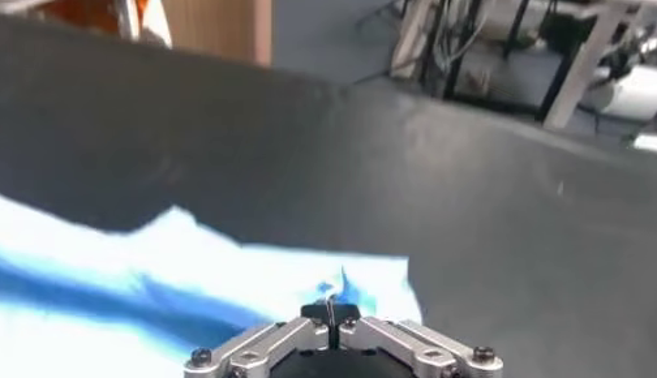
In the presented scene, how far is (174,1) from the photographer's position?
1773 millimetres

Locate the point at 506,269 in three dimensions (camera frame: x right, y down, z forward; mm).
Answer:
(140, 63, 341)

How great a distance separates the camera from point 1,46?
0.540 metres

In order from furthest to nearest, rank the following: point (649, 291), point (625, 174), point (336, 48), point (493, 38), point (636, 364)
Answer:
point (493, 38) > point (336, 48) > point (625, 174) > point (649, 291) > point (636, 364)

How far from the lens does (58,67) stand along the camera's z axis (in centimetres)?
51.4

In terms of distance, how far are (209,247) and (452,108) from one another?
0.361m

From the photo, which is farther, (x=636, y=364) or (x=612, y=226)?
(x=612, y=226)

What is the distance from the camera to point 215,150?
41.8cm

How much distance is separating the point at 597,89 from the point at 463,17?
0.924 metres

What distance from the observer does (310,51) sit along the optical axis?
9.155 ft

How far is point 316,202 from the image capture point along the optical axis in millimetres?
376

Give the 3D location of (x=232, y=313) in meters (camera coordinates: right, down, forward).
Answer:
(-0.059, 0.077, 0.258)

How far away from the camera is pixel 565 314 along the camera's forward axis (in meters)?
0.312

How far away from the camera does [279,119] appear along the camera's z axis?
477 mm

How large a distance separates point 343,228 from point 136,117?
258 millimetres

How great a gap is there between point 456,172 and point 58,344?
36.5 centimetres

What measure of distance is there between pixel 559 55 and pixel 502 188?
332.5cm

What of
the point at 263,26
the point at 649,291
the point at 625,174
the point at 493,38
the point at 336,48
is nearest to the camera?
the point at 649,291

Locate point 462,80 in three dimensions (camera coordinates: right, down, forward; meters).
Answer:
(0.790, -0.643, 2.613)

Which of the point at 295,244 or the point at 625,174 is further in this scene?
the point at 625,174

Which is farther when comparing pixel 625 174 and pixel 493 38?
pixel 493 38

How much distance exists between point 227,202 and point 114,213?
9.1cm

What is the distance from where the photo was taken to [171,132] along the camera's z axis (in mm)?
433
